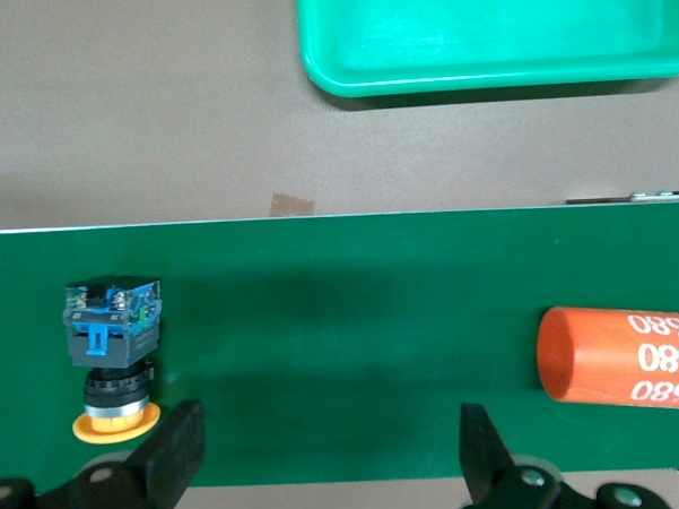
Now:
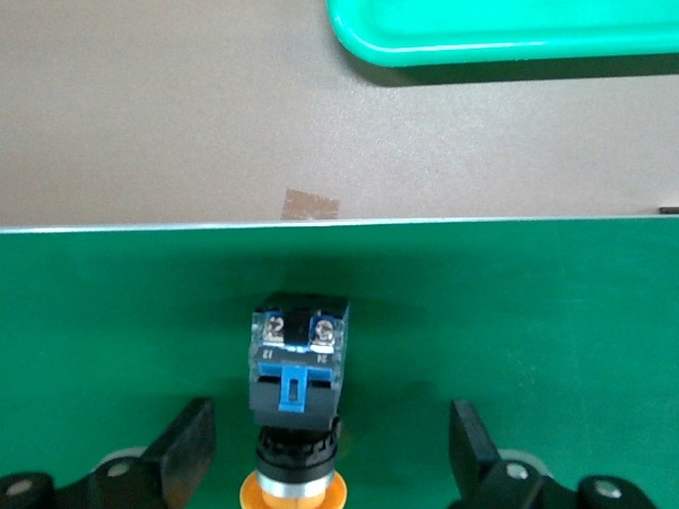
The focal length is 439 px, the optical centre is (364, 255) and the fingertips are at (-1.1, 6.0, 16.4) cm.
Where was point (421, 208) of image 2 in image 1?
[380, 206]
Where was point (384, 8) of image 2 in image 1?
[346, 50]
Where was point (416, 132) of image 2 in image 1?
[374, 146]
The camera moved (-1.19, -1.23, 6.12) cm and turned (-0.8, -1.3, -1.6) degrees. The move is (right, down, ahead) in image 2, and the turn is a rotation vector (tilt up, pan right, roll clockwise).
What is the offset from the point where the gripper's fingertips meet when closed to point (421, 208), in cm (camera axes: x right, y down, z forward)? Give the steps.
In image 1: (380, 206)
Lens distortion: small
Corrected for the turn = (380, 206) rotated by (0.8, 1.3, 1.6) degrees = (391, 200)
Parallax in x = 391 − 421 = -30 px
Pixels from centre = 391 − 364 = 27 px
Depth = (focal length × move right − pixels from centre × move ahead) ÷ parallax = (439 × (-1.19) − 27 × 6.12) ÷ (-30) = (-522.41 − 165.24) ÷ (-30) = -687.65 ÷ (-30) = 22.9 cm
Right of the camera = (x − centre x) × depth ÷ focal length = (421 − 364) × 22.9 ÷ 439 = 3.0 cm
Down from the camera = (y − centre y) × depth ÷ focal length = (208 − 255) × 22.9 ÷ 439 = -2.5 cm
Offset = (right, down, depth) − fingertips = (3.0, -2.5, 22.9) − (-1.1, 6.0, 16.4) = (4.1, -8.5, 6.5) cm
Between the fingers? no
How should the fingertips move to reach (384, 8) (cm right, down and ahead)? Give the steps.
In image 1: (346, 50)
Lens distortion: small
Corrected for the turn = (346, 50) rotated by (0.8, 1.3, 1.6) degrees = (362, 42)
Parallax in y = 42 − 8 = 34 px
Pixels from centre = 42 − 255 = -213 px
Depth = (focal length × move down − pixels from centre × move ahead) ÷ parallax = (439 × (-1.23) − (-213) × 6.12) ÷ 34 = (-539.97 − (-1303.56)) ÷ 34 = 763.59 ÷ 34 = 22.5 cm
Right of the camera = (x − centre x) × depth ÷ focal length = (384 − 364) × 22.5 ÷ 439 = 1.0 cm
Down from the camera = (y − centre y) × depth ÷ focal length = (8 − 255) × 22.5 ÷ 439 = -12.7 cm
Offset = (right, down, depth) − fingertips = (1.0, -12.7, 22.5) − (-1.1, 6.0, 16.4) = (2.1, -18.7, 6.1) cm
Between the fingers? no
